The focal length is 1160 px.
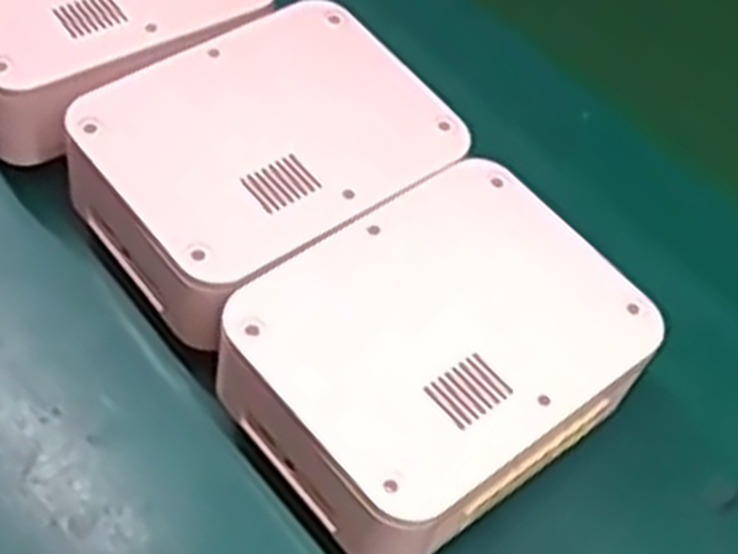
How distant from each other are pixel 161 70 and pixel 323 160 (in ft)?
0.237

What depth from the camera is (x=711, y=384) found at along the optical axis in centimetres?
44.6

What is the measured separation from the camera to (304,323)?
374 millimetres

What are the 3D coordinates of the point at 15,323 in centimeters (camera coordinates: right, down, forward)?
(-13.4, 1.7, 43.1)

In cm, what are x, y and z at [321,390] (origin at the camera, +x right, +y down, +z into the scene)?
(-1.5, 3.5, 36.0)

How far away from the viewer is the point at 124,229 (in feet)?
1.345

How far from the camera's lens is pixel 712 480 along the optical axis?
0.416m

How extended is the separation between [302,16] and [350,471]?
0.196 meters

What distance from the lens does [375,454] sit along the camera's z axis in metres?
0.348

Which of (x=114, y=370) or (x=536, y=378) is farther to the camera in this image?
(x=114, y=370)

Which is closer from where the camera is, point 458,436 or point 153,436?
point 458,436

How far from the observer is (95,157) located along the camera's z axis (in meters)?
0.404

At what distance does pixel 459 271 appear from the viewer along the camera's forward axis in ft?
1.292

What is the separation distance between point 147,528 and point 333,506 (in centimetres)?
7.3

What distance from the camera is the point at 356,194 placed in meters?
0.408

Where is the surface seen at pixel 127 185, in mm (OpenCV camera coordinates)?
(-84, -32, 394)

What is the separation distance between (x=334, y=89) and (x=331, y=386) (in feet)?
0.414

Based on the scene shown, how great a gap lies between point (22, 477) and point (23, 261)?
0.090 meters

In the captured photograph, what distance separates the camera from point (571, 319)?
0.387 m

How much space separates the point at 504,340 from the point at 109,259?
15.8 cm
